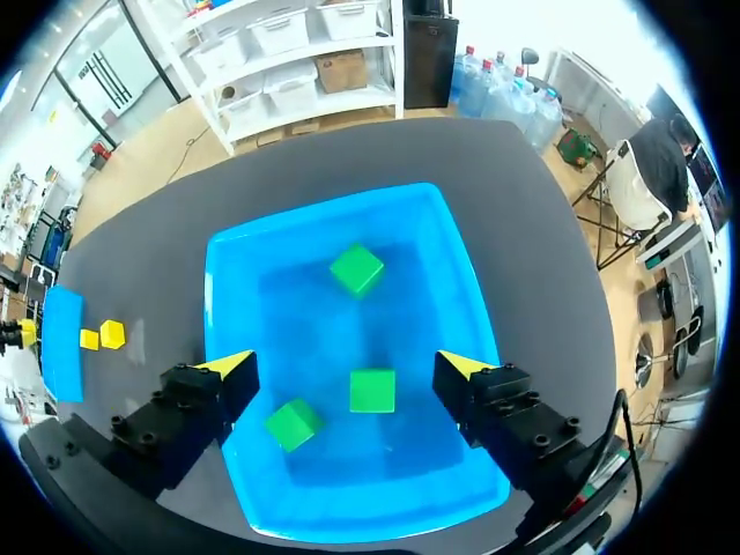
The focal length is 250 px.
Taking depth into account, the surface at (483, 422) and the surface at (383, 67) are 1823 millimeters apart.
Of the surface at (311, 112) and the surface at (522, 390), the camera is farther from the surface at (311, 112).
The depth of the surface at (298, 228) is 162 millimeters.
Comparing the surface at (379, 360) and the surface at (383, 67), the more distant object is the surface at (383, 67).
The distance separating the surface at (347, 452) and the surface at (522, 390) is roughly 158 millimeters.
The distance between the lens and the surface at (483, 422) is 63 millimeters.
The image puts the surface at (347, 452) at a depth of 161 millimeters.
